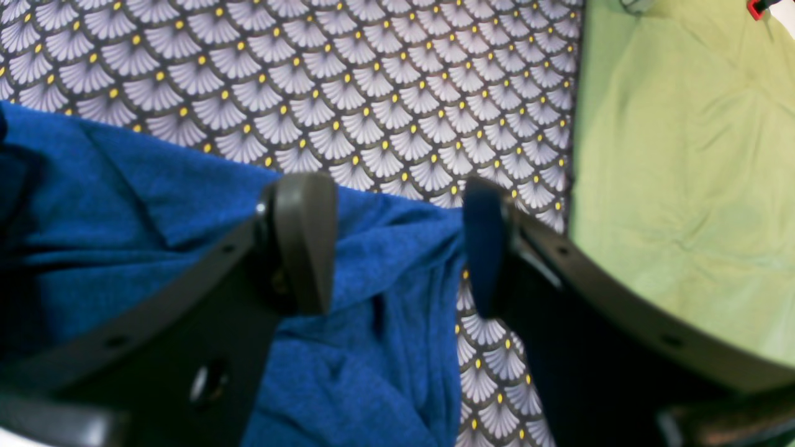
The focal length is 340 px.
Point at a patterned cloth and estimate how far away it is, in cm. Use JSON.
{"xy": [404, 95], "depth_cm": 26.7}
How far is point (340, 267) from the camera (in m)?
0.206
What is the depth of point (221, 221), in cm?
20.8
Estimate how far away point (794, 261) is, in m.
0.374
